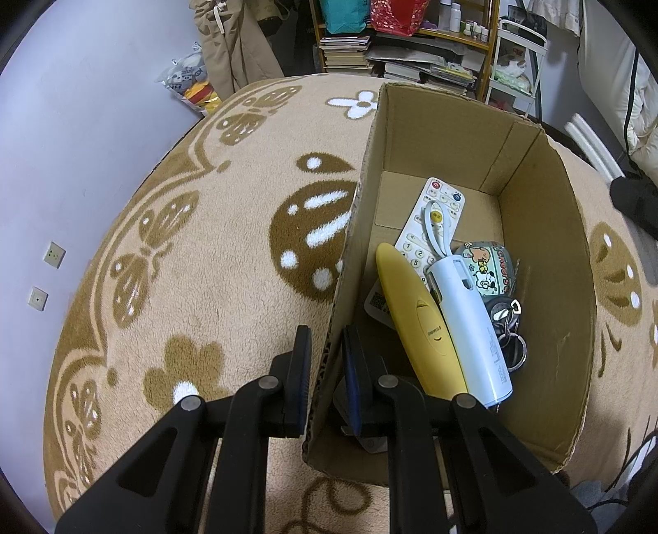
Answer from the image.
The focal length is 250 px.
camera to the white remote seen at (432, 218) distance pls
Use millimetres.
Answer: Approx. 201 mm
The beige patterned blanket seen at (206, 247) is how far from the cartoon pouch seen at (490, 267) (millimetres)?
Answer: Approx. 270 mm
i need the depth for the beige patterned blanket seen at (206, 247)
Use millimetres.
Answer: Approx. 247 mm
